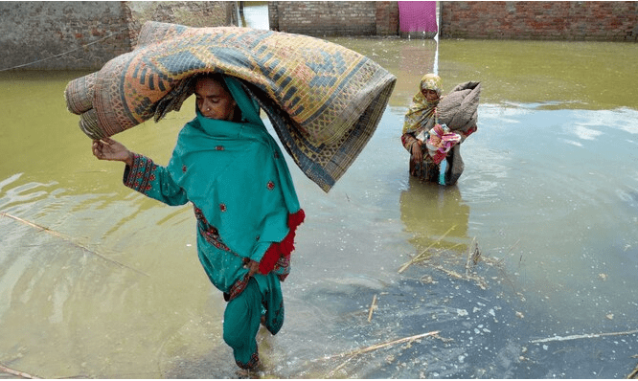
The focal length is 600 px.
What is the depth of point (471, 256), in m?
4.180
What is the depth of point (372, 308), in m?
3.646
